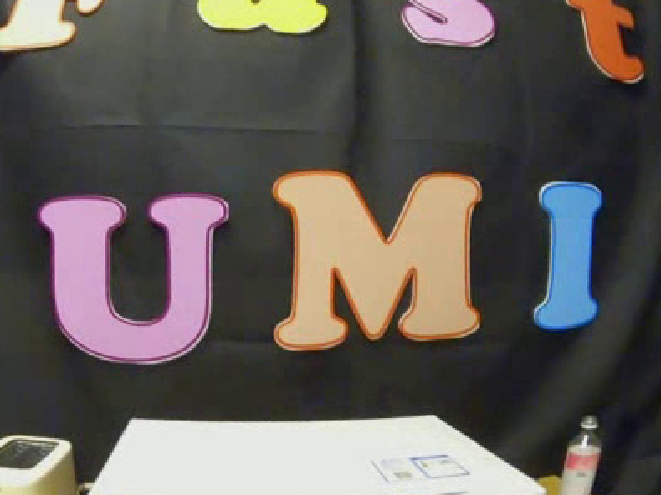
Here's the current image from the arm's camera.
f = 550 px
Between the small bottle at (579, 462) and the spot at (281, 273), what's the distance?
It's about 59.0 cm.
Between the spot at (340, 350) and the spot at (49, 462), what's the distance?
It's about 45.7 cm.
Between the spot at (275, 457) and the spot at (604, 360), what's the distance?
It's about 69.7 cm.
Between the spot at (596, 201) and the spot at (323, 243), what's the distance?
It's about 52.9 cm.
